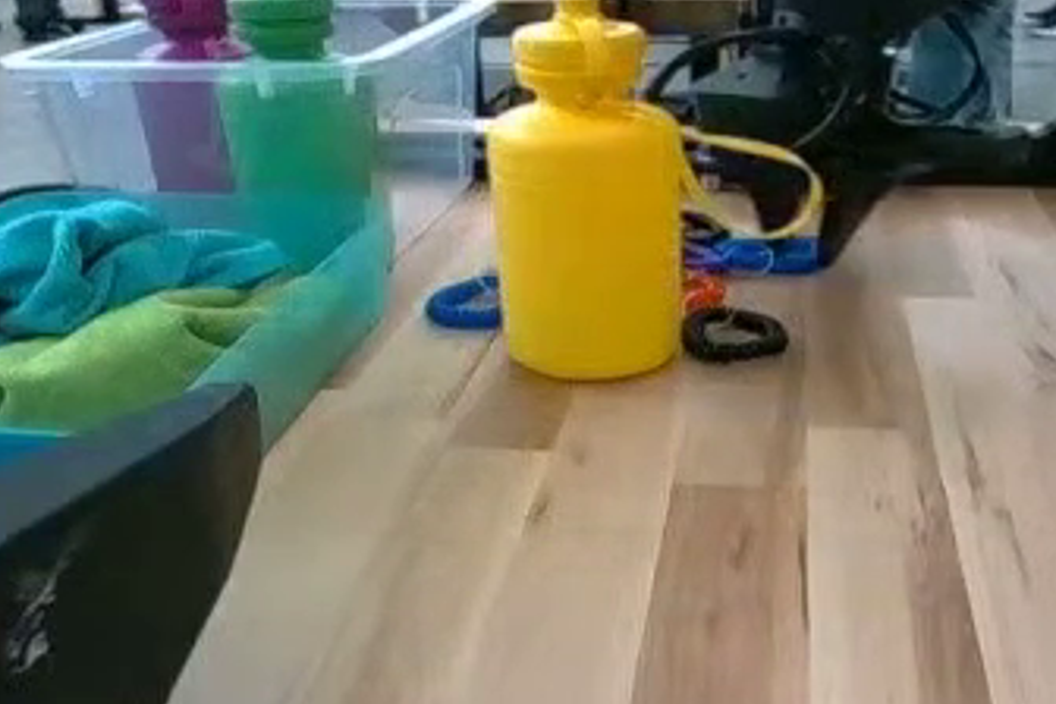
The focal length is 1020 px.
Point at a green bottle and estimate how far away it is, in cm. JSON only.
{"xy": [297, 108], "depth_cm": 57.2}
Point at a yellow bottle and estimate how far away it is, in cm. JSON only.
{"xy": [583, 149], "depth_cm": 44.5}
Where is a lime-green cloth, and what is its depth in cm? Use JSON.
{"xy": [89, 375], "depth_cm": 40.1}
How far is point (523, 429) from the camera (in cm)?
46.5
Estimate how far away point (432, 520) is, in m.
0.406
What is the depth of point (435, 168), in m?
0.737
